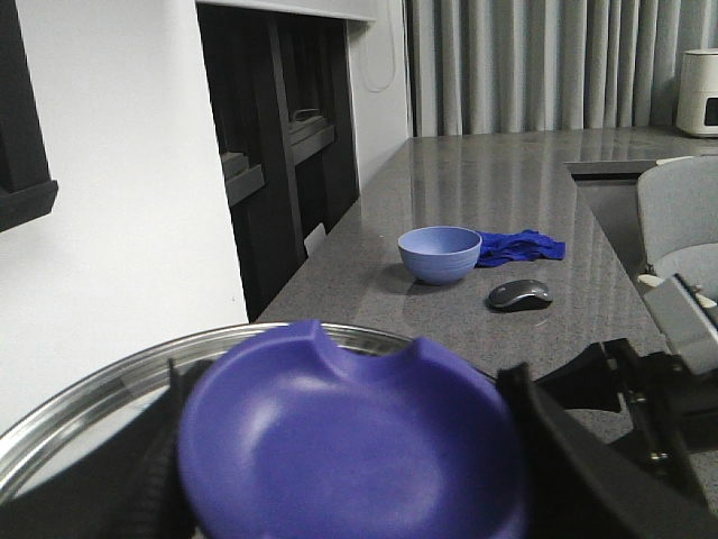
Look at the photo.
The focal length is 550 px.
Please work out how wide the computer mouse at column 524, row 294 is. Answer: Close to 4.5 cm.
